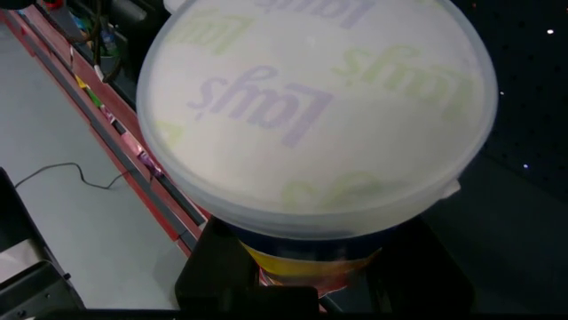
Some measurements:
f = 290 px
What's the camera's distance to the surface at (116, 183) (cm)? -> 137.7 cm
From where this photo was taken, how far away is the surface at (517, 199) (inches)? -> 13.2 in
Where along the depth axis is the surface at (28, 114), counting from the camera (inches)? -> 63.7 in
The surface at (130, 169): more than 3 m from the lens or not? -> No
